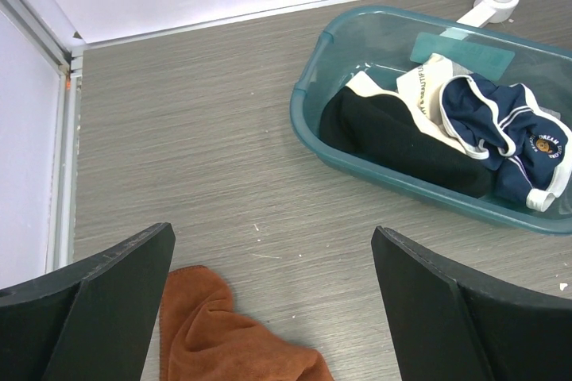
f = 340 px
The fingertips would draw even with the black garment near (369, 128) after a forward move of 9.5 inches.
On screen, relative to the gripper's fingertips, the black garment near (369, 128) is higher.
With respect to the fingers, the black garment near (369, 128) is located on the right.
